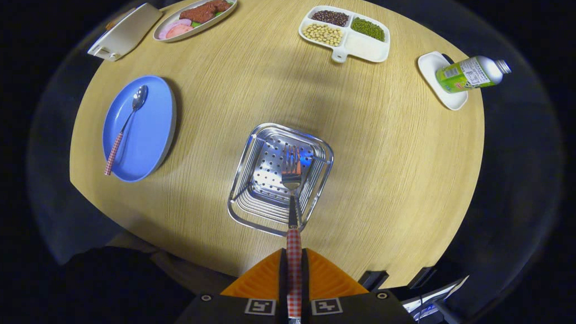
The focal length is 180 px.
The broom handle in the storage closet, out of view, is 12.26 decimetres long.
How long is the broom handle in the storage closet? The broom handle is 12.26 decimetres long.
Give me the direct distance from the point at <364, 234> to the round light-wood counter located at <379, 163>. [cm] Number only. 13.3
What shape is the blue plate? The blue plate is oval.
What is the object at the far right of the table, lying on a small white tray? It is a green and white bottle.
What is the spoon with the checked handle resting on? The blue plate
